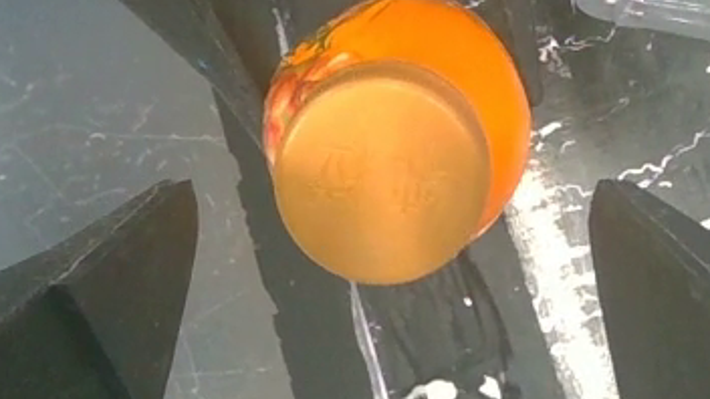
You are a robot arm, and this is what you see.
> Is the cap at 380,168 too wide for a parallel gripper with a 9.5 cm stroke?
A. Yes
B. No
B. No
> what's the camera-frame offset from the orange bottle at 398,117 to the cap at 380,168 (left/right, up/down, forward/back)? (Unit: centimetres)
0.3 cm left, 0.9 cm down, 0.2 cm forward
